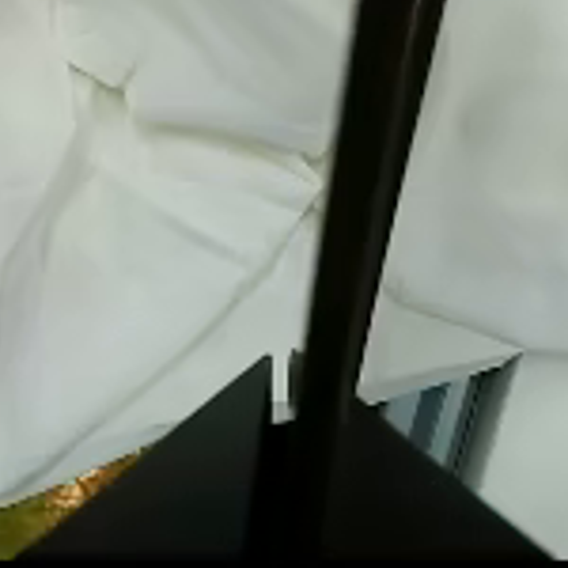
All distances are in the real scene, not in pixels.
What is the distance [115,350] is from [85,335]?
11mm

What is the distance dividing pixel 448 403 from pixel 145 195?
132mm

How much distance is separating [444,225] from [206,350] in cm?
9.0

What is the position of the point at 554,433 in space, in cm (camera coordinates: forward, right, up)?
(34.2, 10.0, -5.6)

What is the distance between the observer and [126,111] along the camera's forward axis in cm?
28.1

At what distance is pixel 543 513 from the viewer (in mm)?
345

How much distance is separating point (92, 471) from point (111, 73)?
126mm

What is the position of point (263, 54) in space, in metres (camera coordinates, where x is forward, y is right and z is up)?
(0.286, -0.007, 0.073)

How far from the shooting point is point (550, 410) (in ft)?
1.117

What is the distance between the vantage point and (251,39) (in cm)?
28.5

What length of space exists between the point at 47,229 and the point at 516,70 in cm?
16.8

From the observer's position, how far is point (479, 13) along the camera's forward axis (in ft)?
1.015

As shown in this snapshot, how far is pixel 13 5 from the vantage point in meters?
0.267

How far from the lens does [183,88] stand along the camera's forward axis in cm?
28.4

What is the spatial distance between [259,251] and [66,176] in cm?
6.6

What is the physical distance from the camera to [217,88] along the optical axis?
287 millimetres

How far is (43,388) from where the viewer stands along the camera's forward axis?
284 millimetres

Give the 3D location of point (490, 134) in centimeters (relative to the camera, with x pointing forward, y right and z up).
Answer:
(31.2, 7.1, 5.1)
